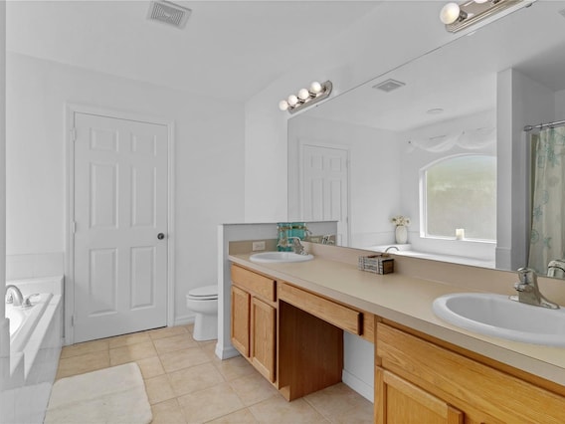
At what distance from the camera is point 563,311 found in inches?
41.4

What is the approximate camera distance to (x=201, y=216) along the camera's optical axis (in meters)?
3.56

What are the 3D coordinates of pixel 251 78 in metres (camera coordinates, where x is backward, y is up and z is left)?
(-3.19, 1.30, 0.30)

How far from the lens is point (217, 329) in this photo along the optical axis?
302 cm

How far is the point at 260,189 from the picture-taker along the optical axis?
3.53 metres

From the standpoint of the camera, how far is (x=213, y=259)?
11.9 feet

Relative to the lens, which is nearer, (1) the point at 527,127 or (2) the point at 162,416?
(1) the point at 527,127

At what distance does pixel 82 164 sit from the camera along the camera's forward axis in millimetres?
2985

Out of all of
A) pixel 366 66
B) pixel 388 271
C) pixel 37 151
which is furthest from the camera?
pixel 37 151

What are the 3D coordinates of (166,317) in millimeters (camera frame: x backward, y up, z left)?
(-3355, -1063, 1169)

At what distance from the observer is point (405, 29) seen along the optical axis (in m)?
1.94

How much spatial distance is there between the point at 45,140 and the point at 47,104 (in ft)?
1.04

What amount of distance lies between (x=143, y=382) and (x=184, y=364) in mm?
328

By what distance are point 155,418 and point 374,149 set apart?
2048 mm

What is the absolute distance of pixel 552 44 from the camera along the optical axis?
1.23 meters

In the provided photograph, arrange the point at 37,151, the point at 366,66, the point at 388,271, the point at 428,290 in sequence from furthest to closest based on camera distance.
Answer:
the point at 37,151, the point at 366,66, the point at 388,271, the point at 428,290

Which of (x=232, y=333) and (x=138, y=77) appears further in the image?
(x=138, y=77)

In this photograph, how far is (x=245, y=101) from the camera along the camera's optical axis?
3.78 metres

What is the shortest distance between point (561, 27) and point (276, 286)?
69.7 inches

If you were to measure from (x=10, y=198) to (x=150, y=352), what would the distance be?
1683 mm

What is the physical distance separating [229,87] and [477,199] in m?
2.70

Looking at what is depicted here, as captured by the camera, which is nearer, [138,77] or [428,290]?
[428,290]

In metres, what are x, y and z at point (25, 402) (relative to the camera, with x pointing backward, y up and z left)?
(-1.45, -0.83, 1.11)
